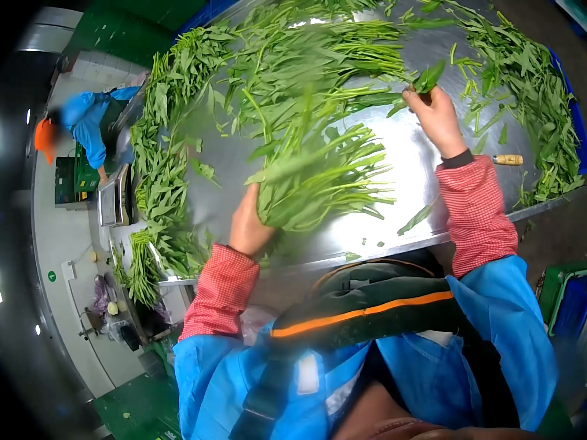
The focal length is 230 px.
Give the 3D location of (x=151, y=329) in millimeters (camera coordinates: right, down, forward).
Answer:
(-1345, 1002, 1600)

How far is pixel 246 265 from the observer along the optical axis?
0.385 m

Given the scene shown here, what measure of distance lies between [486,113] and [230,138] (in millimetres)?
740

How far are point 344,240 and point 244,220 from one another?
0.880ft

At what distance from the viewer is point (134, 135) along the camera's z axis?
2.940ft

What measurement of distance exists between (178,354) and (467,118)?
2.582 ft

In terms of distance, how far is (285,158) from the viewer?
345mm

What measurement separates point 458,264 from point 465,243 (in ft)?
0.145

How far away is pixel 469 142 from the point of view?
38.9 centimetres

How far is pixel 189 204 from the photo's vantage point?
0.806 m

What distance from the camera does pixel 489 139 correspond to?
14.02 inches

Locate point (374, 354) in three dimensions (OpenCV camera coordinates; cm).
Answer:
(7.6, 13.4, 18.3)

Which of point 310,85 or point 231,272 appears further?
point 310,85

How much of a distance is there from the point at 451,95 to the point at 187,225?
958 millimetres

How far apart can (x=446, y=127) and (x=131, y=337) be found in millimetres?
2199

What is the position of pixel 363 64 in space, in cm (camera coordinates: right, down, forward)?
(16.0, -37.9, 43.3)

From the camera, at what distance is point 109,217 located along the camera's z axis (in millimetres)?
1001

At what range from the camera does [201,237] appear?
771 mm

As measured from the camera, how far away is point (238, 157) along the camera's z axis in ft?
2.178
